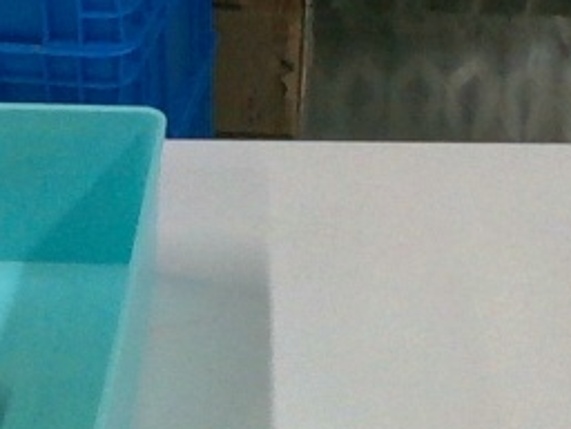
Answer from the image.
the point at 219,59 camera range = 110 centimeters
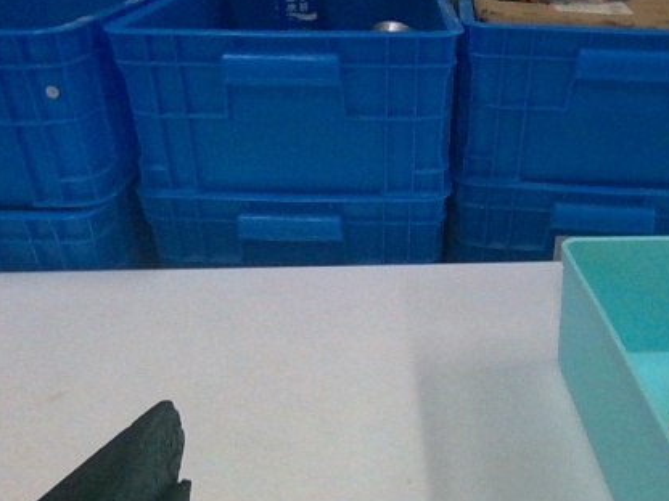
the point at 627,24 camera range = 66 centimeters
